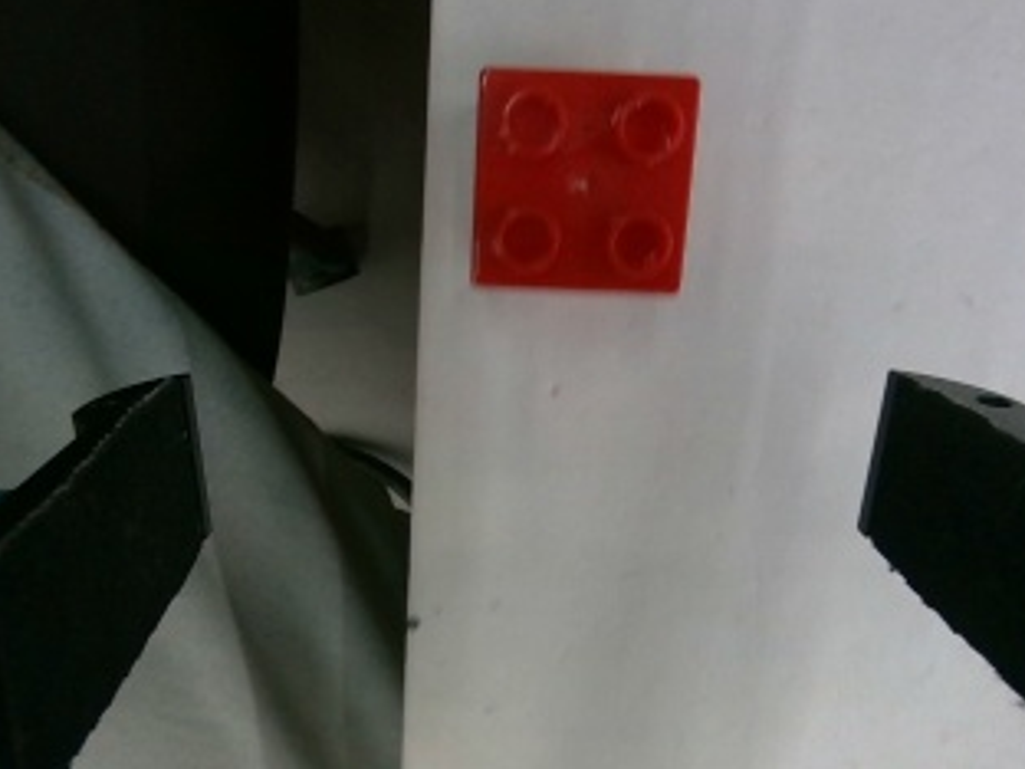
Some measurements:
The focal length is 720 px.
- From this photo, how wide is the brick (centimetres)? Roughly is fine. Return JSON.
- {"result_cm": 3}
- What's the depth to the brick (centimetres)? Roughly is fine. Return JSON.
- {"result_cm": 10}
